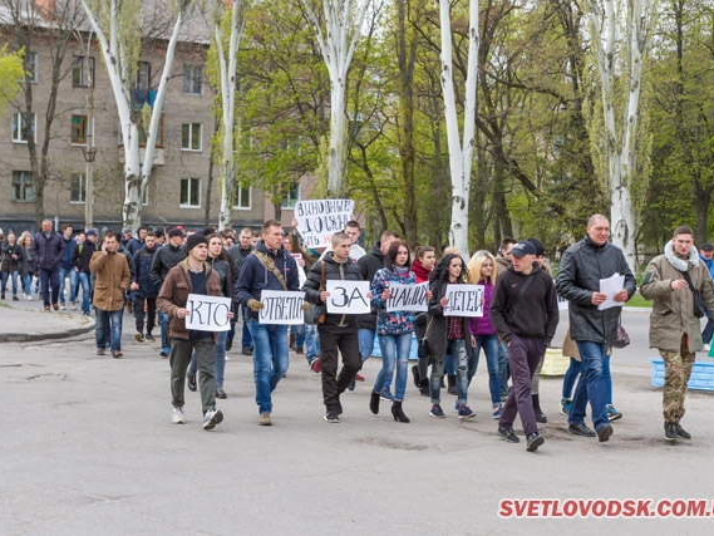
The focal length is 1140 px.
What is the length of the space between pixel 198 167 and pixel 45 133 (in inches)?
397

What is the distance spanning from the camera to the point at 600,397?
10.3 meters

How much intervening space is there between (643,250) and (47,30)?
1414 inches

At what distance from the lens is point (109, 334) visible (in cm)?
1824

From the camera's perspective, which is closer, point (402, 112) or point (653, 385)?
point (653, 385)

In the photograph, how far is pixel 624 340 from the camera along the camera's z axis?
35.6ft

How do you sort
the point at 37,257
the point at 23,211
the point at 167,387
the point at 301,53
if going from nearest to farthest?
1. the point at 167,387
2. the point at 37,257
3. the point at 301,53
4. the point at 23,211

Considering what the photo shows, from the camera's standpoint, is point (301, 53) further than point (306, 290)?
Yes

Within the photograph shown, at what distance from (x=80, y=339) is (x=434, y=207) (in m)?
28.5

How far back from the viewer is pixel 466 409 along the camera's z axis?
1165 cm

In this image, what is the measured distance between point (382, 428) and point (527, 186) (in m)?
32.7

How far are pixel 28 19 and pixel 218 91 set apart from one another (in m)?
14.7

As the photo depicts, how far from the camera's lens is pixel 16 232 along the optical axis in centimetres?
6013

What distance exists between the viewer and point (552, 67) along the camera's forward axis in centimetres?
3984

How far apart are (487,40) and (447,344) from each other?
30071mm

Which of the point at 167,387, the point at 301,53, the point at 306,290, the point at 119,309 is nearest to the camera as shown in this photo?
the point at 306,290

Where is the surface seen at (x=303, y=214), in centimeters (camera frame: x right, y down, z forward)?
(-87, -87, 1848)

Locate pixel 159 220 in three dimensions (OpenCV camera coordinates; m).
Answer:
(-10.97, -2.66, 63.66)

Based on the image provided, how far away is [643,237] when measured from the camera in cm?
6090

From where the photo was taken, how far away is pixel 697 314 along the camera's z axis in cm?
1069

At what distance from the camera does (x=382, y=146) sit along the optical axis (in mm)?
50124

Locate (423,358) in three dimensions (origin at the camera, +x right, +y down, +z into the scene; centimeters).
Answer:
(78, 106, 1338)

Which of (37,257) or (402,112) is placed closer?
(37,257)
